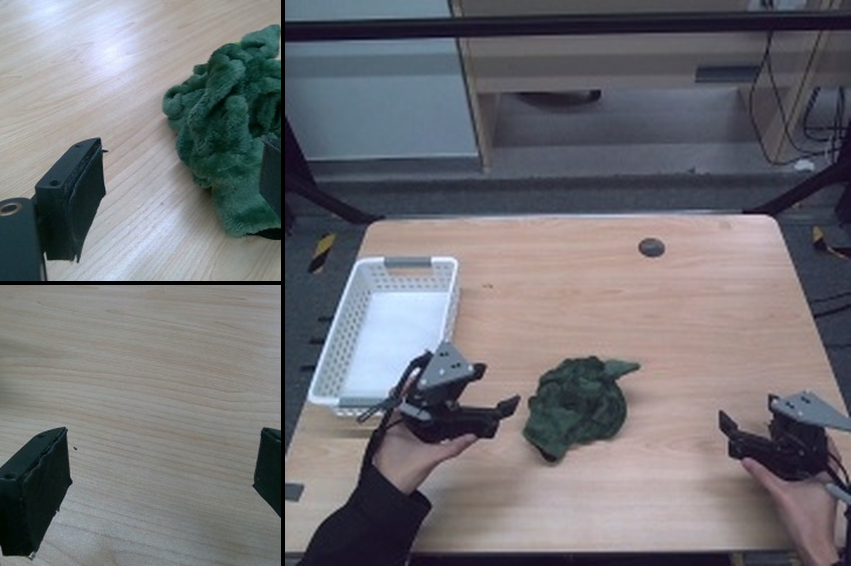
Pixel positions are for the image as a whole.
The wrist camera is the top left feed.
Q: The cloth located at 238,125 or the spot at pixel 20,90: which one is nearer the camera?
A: The cloth located at 238,125 is the nearer one.
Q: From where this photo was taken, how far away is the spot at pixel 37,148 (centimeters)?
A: I'd say 23.2 cm.
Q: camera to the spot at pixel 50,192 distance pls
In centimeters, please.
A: About 6.9 cm.
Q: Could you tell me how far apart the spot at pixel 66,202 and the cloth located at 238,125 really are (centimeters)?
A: I'd say 11.4 cm.
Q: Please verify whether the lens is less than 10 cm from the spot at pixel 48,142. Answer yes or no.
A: no
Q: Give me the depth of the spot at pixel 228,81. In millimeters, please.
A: The depth is 151 mm.
